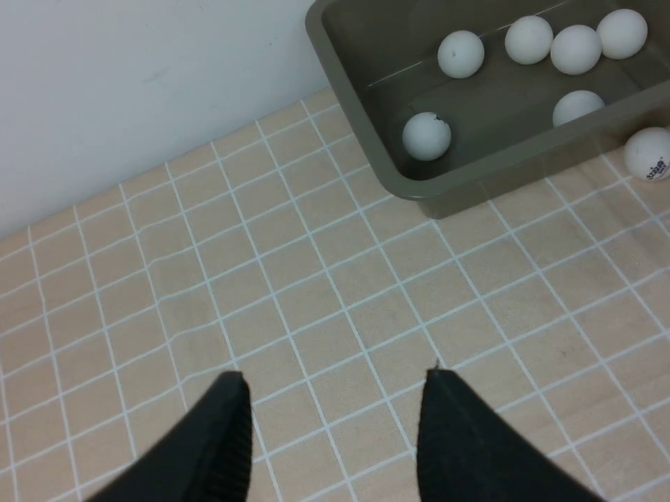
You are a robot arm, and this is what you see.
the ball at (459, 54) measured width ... 1.6 in
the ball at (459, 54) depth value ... 21.5 in
